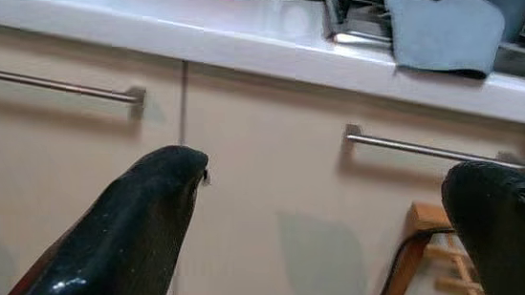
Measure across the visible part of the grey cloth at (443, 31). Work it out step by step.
Real size ~ 12.3 cm
Opposite edges: (393, 31), (502, 31)
Size in pixels = 502 - 393 = 109 px
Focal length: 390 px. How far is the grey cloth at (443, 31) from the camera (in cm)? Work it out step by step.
Distance from the camera = focal length * real size / size in pixels = 390 * 12.3 / 109 = 44.0 cm
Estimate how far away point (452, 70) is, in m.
0.380
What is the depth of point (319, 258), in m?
0.503
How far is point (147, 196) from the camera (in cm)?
7.1
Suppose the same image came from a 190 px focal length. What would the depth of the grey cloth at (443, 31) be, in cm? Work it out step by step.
Distance from the camera = focal length * real size / size in pixels = 190 * 12.3 / 109 = 21.4 cm
